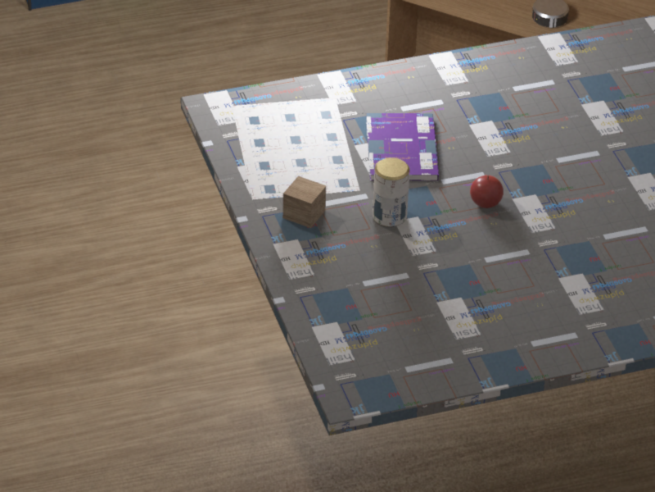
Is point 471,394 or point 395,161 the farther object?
point 395,161

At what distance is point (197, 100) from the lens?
5.273m

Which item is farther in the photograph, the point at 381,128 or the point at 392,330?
the point at 381,128

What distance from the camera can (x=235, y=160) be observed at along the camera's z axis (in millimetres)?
5130

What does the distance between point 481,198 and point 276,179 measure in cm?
40.5

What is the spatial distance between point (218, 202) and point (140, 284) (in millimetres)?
333

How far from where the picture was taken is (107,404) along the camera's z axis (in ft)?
18.277

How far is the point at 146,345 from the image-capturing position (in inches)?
224.96

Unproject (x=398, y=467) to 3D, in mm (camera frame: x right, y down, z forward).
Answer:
(147, 461, 5450)

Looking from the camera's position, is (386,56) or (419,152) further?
(386,56)

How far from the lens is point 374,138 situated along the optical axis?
16.955ft

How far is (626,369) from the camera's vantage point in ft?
15.516

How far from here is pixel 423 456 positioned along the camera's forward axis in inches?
215.65

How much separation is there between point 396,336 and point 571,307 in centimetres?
33.5

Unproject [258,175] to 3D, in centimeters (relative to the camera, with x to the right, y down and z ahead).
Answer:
(-13.5, -13.6, 509.5)

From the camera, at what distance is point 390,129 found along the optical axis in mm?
5191

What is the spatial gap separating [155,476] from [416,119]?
36.30 inches
